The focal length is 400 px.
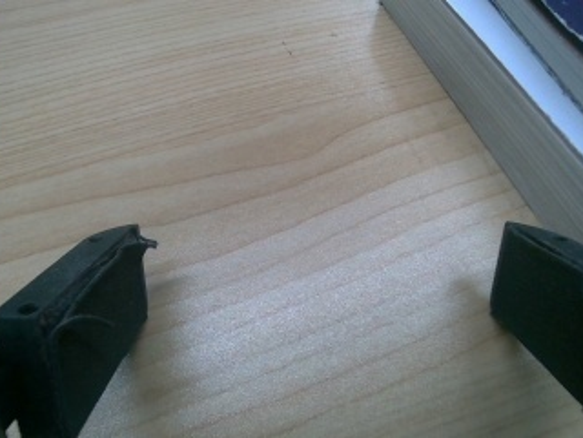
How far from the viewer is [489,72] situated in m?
0.114

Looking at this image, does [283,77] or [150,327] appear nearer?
[150,327]

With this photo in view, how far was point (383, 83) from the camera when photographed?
13.5cm

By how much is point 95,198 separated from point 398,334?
9.2 cm

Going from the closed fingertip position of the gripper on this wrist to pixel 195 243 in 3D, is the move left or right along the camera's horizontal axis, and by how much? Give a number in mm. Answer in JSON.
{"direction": "left", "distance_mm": 32}

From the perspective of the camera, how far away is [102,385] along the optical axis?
7.0 cm

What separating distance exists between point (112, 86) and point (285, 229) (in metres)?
0.081

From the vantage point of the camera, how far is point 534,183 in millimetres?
110

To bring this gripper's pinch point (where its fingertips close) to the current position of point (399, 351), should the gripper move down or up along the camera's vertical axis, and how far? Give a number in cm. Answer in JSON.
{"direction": "down", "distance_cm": 2.6}

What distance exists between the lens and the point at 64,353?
2.31 inches

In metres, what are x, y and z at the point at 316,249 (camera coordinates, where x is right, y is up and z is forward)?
(0.007, -0.008, 0.108)

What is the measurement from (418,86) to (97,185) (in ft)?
0.355

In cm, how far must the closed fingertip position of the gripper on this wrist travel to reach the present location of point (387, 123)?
4.7

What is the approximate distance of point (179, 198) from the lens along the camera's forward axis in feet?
0.375

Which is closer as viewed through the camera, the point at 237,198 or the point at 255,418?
the point at 255,418

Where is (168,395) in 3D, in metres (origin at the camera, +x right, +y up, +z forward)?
(-0.029, -0.041, 0.091)

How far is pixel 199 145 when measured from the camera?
12.3 centimetres

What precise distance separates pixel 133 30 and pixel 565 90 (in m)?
0.142

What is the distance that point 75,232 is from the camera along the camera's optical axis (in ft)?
0.356

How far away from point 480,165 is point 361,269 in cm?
5.1

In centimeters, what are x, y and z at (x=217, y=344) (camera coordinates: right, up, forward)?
(-1.8, -3.1, 9.6)

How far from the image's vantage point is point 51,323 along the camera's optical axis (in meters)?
0.057

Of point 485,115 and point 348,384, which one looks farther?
point 485,115

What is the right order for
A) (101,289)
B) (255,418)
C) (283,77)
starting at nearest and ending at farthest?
(101,289) → (255,418) → (283,77)

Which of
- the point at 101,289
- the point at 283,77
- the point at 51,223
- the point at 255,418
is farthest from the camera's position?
the point at 283,77

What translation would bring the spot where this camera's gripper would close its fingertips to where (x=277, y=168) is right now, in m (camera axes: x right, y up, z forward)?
(-0.010, 0.022, 0.006)

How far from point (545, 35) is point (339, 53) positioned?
2.44 inches
